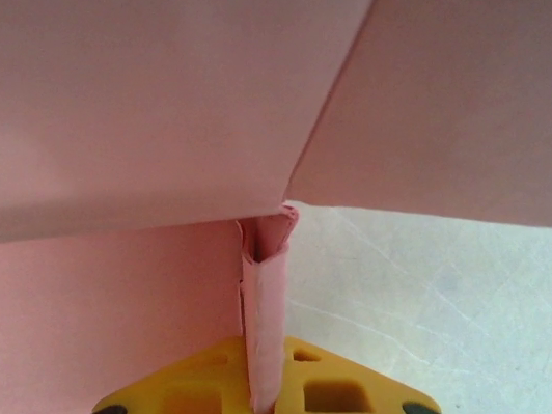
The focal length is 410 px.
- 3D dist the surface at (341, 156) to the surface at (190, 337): 57 mm
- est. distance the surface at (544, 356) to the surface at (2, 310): 154 mm
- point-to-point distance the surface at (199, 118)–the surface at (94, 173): 24 mm
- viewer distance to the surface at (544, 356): 133 mm
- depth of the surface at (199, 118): 83 mm
